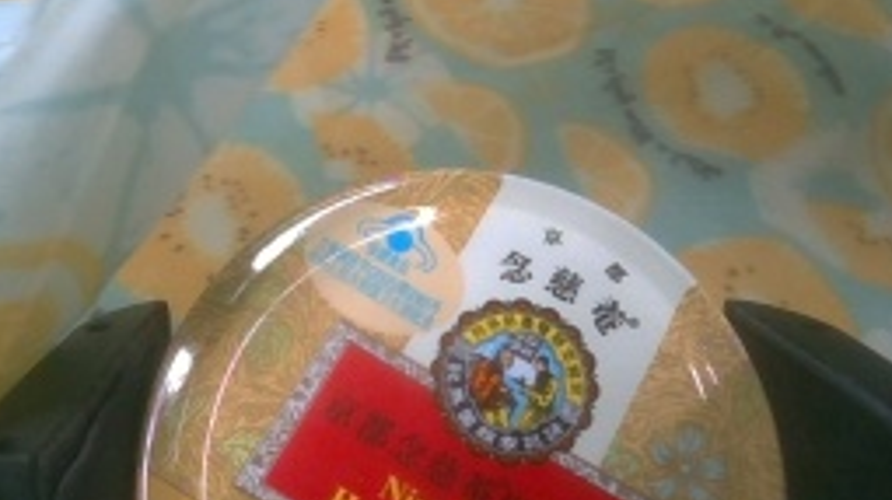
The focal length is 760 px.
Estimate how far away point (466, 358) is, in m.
0.07
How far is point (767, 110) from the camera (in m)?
0.20
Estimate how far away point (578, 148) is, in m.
0.18
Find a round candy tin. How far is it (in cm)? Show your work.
Location: (466, 470)
Endpoints: (151, 447), (773, 442)
Span in pixels = √((773 − 151)² + (447 − 442)²) = 622 px
Actual span ≈ 6.1 cm
Distance = focal length × actual span ÷ span in pixels = 760 × 6.1 ÷ 622 = 7.5 cm
